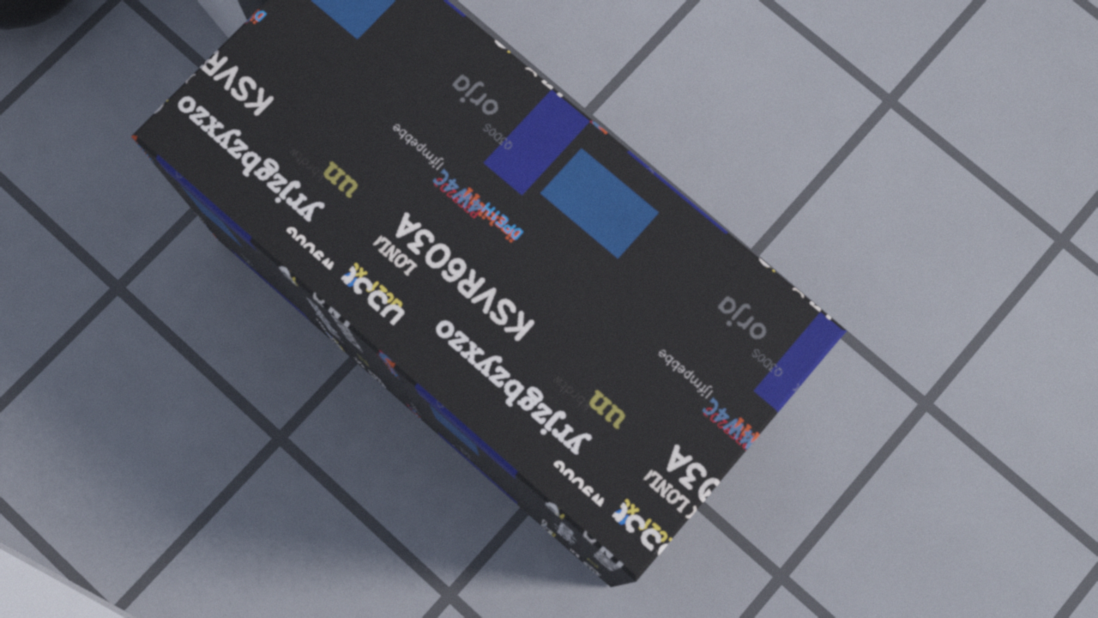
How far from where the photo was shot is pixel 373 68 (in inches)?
10.30

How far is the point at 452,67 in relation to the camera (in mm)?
262

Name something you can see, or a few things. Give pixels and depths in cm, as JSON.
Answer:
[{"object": "box", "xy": [491, 262], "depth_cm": 25.3}]

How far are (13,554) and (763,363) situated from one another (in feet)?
0.589

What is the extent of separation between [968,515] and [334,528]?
5.97 inches

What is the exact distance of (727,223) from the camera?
33.5 cm

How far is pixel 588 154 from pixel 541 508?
0.071 metres

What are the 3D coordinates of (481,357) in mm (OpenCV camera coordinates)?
(-13, 9, 249)

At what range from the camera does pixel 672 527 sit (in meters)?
0.243

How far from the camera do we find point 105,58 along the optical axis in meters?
0.341

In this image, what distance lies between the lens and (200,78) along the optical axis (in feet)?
0.854

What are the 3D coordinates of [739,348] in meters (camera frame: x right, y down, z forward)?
(0.036, 0.007, 0.251)

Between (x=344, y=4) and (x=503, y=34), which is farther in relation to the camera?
(x=503, y=34)

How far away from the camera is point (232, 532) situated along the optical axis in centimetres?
31.6

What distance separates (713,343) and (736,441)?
19 millimetres

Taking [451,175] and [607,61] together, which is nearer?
[451,175]

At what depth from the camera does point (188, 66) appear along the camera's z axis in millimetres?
341

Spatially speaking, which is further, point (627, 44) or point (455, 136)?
point (627, 44)
